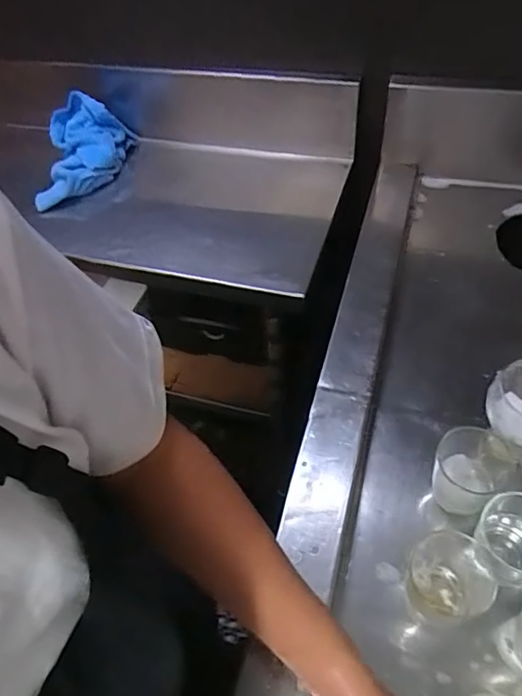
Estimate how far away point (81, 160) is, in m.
0.98
